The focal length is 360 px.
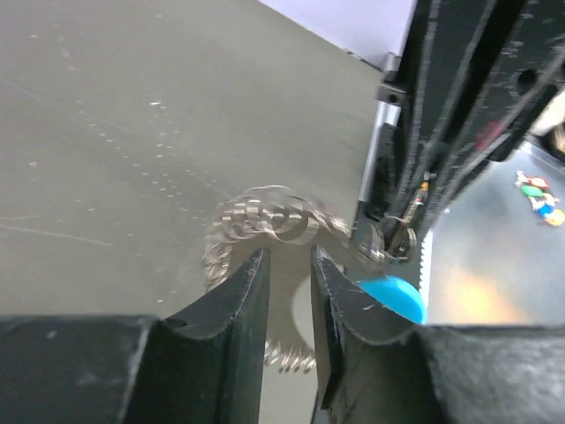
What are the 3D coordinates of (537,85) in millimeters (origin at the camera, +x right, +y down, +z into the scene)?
(91, -45, 125)

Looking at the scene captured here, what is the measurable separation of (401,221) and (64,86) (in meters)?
0.453

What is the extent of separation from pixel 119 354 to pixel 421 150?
0.446 feet

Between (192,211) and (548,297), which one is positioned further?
(548,297)

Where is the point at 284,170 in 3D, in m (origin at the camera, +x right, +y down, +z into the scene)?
(0.003, -0.058, 0.502)

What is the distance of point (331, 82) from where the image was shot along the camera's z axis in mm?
628

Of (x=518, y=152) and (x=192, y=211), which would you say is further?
(x=518, y=152)

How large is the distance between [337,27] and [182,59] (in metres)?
0.343

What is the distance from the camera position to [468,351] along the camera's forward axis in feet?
0.104

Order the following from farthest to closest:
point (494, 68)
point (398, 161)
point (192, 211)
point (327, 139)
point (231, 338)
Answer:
point (327, 139)
point (192, 211)
point (398, 161)
point (494, 68)
point (231, 338)

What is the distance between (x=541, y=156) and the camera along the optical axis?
30.62 inches

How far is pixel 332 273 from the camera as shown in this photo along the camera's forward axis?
0.112m

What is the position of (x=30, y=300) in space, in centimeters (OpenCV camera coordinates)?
(-23.1, 8.1, 32.7)

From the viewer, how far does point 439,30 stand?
0.131 m

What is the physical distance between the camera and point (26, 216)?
0.356 metres

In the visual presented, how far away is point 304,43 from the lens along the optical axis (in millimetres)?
649

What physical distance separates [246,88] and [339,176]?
19.5 centimetres

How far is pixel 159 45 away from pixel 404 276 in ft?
1.574

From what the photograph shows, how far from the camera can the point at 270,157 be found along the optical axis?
0.503 meters

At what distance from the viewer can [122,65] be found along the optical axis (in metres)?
0.478

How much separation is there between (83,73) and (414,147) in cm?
45.7

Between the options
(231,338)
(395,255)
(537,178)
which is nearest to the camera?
(231,338)

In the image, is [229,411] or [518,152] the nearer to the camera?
[229,411]
